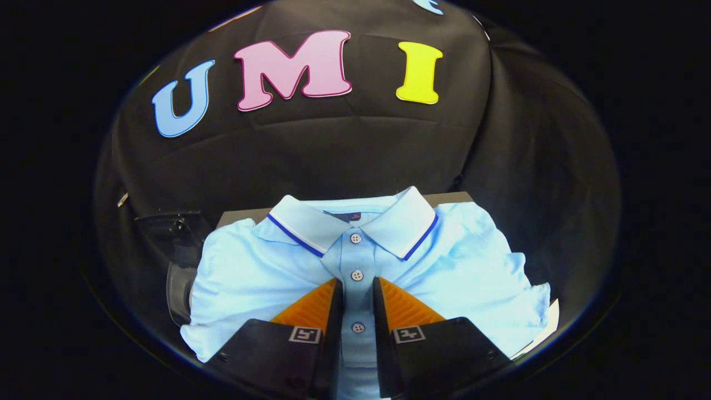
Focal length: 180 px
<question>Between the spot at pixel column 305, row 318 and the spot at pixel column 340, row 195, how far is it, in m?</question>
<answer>It's about 0.659 meters.</answer>
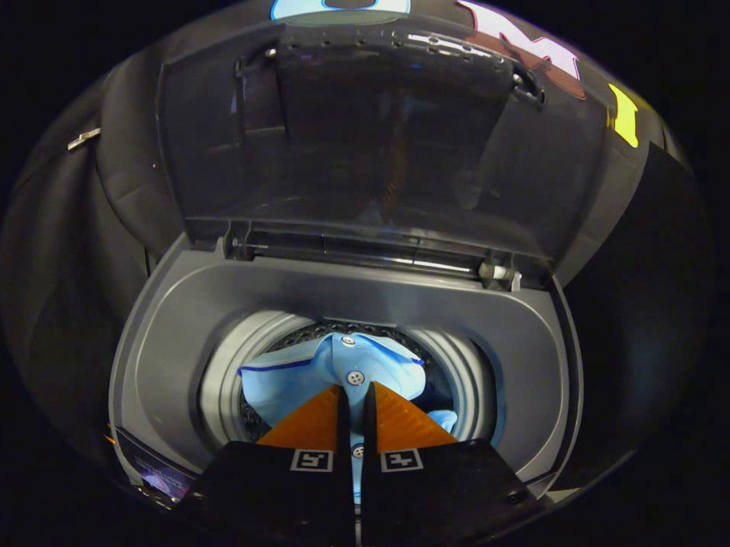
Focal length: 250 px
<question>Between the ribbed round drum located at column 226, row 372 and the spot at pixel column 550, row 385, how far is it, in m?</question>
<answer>It's about 0.290 meters.</answer>
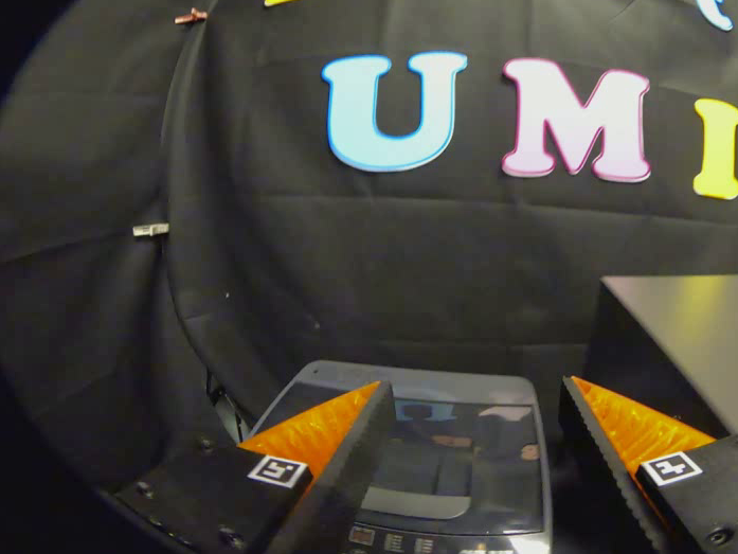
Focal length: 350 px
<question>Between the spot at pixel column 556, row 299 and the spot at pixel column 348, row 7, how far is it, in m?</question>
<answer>It's about 0.971 meters.</answer>
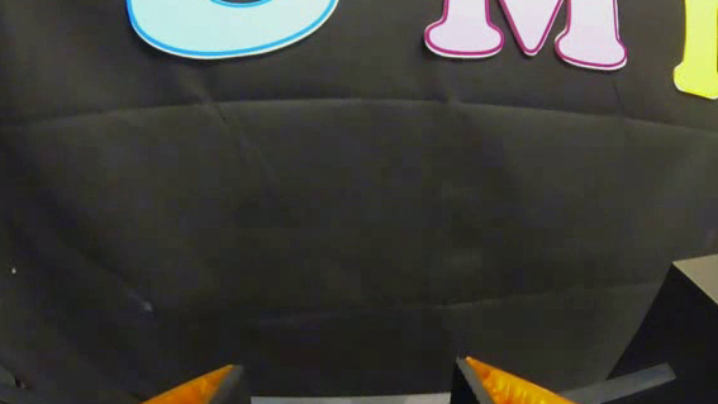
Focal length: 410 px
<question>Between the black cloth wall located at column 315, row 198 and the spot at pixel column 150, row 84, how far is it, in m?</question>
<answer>It's about 0.287 meters.</answer>
